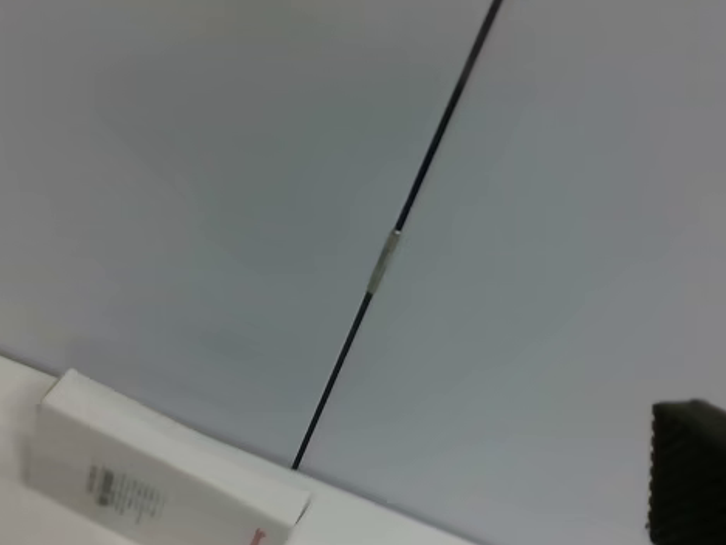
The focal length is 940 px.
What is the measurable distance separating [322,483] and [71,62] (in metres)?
0.300

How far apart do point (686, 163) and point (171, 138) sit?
0.739ft

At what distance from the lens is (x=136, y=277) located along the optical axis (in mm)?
508

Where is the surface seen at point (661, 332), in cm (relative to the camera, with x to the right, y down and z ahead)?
(13.9, 2.8, 43.7)

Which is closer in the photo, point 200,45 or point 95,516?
point 200,45

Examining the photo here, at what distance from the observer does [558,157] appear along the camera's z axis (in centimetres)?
38.7

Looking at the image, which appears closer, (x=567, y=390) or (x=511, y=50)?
(x=511, y=50)

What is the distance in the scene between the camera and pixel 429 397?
20.23 inches

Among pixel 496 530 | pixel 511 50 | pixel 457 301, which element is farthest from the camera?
pixel 496 530

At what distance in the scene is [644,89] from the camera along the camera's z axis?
356mm

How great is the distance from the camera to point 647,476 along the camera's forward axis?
1.679ft

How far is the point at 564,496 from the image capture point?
1.779 ft

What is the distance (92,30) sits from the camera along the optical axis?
406mm

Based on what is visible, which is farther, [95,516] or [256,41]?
[95,516]

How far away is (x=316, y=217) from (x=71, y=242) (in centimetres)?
14.3

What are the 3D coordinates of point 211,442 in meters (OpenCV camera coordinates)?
(-0.078, 0.087, 0.489)

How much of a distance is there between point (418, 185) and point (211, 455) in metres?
0.180

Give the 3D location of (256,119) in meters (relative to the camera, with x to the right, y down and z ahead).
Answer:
(-0.047, -0.067, 0.414)

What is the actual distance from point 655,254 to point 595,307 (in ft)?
0.140

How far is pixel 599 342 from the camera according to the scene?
45.2 centimetres

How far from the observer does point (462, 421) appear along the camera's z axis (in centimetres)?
52.1

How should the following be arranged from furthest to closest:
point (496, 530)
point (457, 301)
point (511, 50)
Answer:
point (496, 530) > point (457, 301) > point (511, 50)

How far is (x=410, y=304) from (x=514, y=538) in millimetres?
200
